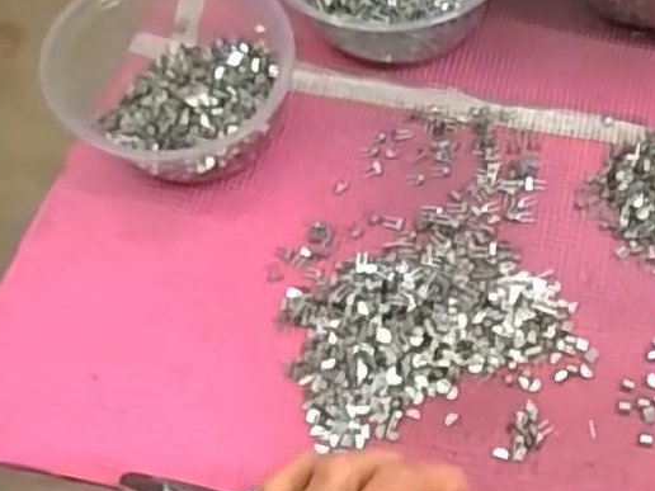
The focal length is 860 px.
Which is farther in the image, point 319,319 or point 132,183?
point 132,183

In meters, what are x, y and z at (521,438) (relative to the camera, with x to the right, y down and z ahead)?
(0.087, 0.087, 0.378)

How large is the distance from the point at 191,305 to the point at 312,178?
0.288 ft

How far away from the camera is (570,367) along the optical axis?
387mm

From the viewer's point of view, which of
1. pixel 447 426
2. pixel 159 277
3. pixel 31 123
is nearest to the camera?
pixel 447 426

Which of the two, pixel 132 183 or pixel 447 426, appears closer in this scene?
pixel 447 426

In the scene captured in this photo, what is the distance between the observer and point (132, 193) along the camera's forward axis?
466mm

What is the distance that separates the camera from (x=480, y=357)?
0.398m

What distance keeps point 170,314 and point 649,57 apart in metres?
0.292

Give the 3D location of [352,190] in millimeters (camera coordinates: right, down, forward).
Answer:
(15, -28, 453)

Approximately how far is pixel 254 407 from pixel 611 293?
6.84 inches

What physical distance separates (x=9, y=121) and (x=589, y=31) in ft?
1.057

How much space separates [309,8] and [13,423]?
236 millimetres

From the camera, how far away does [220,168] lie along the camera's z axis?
0.462 meters

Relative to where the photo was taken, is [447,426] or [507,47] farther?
[507,47]

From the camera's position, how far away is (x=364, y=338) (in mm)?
409

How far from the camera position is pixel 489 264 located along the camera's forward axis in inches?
16.49

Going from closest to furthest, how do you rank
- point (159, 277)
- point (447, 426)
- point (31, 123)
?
1. point (447, 426)
2. point (159, 277)
3. point (31, 123)

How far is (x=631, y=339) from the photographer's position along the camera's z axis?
0.388 m

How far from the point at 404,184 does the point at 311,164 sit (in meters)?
0.050

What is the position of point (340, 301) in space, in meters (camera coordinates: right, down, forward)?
(0.009, 0.027, 0.421)

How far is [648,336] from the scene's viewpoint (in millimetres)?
386

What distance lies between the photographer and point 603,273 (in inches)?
16.05
